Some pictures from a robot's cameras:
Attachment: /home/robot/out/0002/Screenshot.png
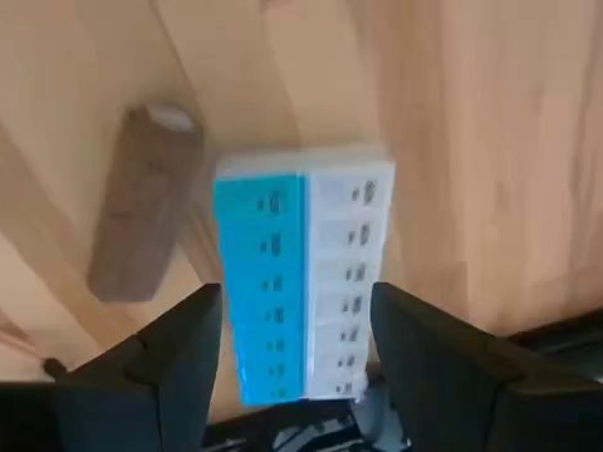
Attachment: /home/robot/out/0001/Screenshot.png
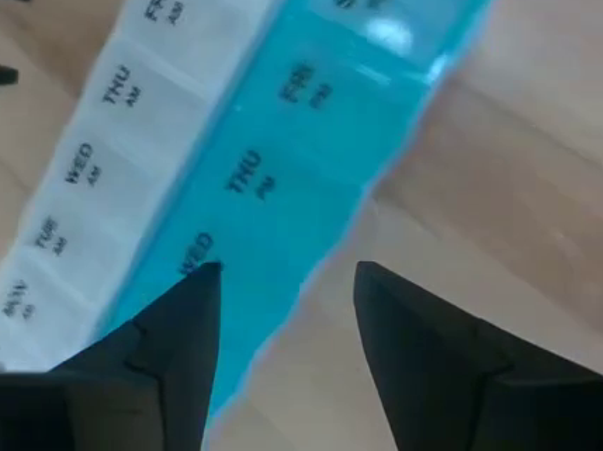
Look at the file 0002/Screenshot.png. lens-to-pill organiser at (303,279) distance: 24cm.
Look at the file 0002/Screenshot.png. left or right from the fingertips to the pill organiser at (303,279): Right.
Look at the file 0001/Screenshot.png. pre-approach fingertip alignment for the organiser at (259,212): Left 1cm; up 1cm.
